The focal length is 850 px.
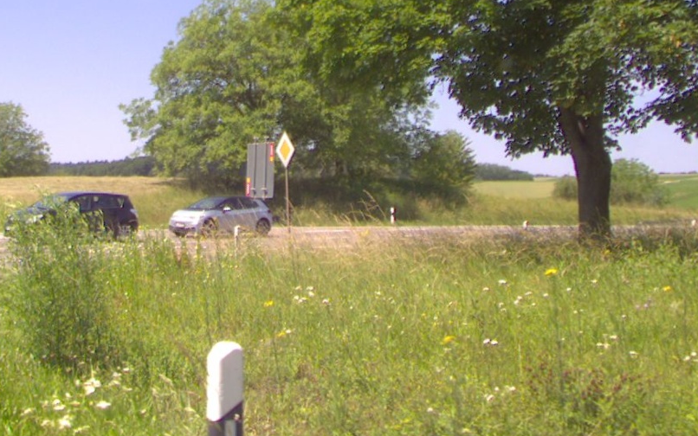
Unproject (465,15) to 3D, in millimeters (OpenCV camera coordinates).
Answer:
(1768, -3066, 13844)

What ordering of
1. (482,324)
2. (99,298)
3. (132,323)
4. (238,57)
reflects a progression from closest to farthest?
1. (99,298)
2. (482,324)
3. (132,323)
4. (238,57)

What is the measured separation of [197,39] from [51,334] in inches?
1825

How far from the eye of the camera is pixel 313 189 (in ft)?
181

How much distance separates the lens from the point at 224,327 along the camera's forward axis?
742cm

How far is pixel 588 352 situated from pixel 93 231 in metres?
3.89

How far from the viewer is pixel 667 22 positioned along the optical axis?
12.7 m

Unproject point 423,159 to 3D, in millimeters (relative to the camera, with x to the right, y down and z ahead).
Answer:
(4870, -3896, 60716)

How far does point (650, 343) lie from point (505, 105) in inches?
421

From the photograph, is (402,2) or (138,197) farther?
(138,197)

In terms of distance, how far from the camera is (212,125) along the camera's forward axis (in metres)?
51.3

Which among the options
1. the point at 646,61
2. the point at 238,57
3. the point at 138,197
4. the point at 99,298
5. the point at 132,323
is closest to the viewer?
the point at 99,298

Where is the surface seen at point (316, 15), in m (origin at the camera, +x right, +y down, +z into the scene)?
(-0.58, -3.33, 14.60)

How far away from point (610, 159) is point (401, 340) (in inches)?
416

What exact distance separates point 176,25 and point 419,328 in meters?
50.5

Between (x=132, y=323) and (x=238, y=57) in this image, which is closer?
(x=132, y=323)

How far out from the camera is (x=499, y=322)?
22.9 ft

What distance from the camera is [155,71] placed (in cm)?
5348

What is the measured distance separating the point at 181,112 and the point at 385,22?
41752 millimetres

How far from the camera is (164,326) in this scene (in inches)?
308

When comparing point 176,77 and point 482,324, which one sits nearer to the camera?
point 482,324

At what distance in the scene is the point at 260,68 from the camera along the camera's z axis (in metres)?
58.2

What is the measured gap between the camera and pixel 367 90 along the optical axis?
1748 cm
